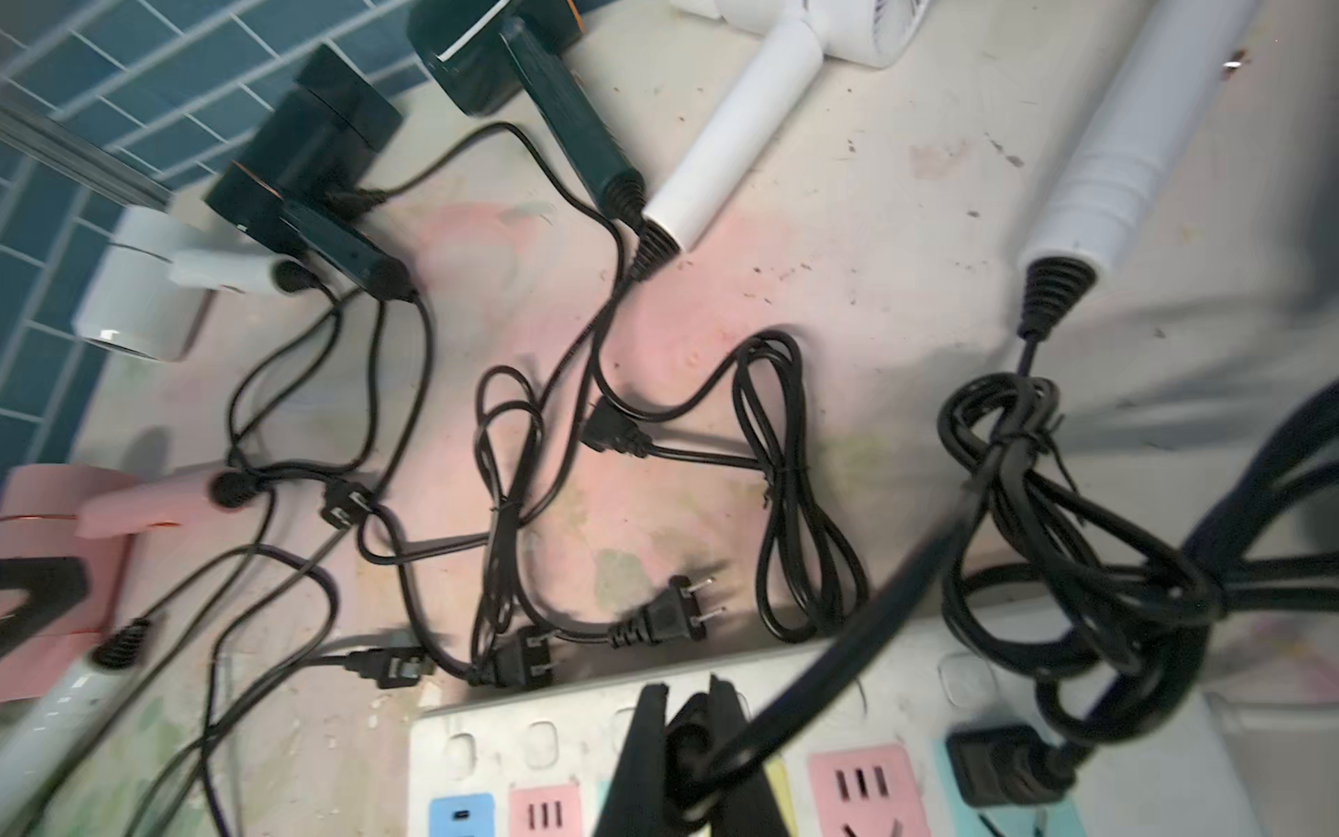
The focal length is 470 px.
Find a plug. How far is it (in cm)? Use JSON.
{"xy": [397, 667], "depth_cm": 25.4}
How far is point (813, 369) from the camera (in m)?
0.235
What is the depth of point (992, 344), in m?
0.210
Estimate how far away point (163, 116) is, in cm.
49.7
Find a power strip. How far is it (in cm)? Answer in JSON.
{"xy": [513, 762], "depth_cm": 20.2}
